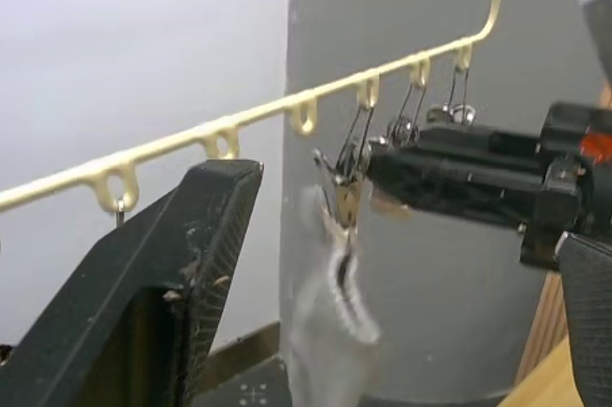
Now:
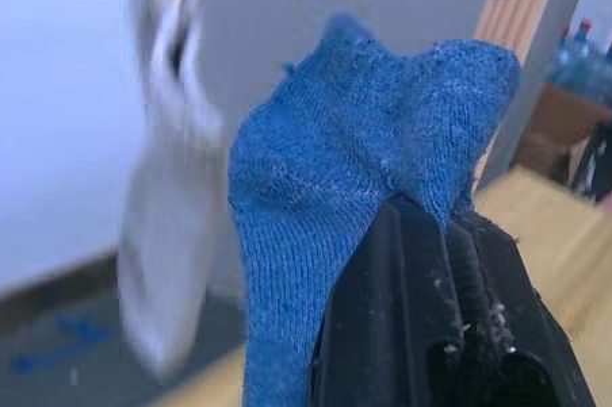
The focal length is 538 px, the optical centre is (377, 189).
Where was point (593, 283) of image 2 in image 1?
out of view
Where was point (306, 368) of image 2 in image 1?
on the gripper
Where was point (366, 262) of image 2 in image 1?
on the gripper
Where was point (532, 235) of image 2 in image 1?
out of view
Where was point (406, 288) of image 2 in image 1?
on the gripper
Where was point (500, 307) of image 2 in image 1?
on the gripper
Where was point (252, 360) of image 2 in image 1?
on the gripper
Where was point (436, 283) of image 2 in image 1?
on the gripper
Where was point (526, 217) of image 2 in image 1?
out of view
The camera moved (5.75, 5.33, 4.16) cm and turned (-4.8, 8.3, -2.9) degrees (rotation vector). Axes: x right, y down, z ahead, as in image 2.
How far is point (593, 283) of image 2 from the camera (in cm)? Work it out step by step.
Match in image 1: out of view, so can't triangulate
Depth ≈ 40.7 cm
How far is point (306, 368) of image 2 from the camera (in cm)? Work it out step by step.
Match in image 1: it moves with the camera, so can't triangulate
Depth ≈ 8.1 cm
